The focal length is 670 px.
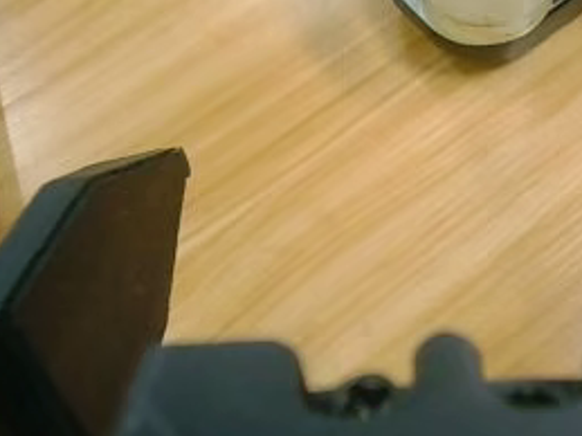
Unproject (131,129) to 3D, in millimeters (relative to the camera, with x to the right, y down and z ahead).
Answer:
(-75, -43, 343)

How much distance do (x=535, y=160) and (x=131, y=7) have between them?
22.5 centimetres

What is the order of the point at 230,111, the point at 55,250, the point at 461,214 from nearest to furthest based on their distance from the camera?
the point at 55,250 → the point at 461,214 → the point at 230,111

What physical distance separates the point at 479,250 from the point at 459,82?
0.088 meters

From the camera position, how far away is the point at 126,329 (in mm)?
104

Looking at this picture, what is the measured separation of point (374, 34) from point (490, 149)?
0.088 m

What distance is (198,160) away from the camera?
1.080 ft

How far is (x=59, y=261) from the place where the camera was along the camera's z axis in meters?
0.090

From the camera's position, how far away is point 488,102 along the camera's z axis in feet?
1.015

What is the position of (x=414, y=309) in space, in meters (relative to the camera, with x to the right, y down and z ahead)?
(0.052, 0.039, 0.282)

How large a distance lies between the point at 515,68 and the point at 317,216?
12.2 cm

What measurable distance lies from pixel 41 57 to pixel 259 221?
15.0 cm

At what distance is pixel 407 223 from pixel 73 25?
20.7cm

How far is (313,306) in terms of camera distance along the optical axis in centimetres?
29.1

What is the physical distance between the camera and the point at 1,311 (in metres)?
0.080

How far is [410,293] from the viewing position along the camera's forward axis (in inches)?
11.18

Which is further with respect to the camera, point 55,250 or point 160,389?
point 55,250

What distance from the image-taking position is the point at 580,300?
267mm

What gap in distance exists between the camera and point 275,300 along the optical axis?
296 millimetres

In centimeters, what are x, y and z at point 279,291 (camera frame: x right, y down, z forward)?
(-0.4, 3.2, 29.7)

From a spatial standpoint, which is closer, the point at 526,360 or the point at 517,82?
the point at 526,360

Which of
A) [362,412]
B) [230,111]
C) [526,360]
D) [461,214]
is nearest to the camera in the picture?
[362,412]

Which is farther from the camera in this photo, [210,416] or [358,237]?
[358,237]
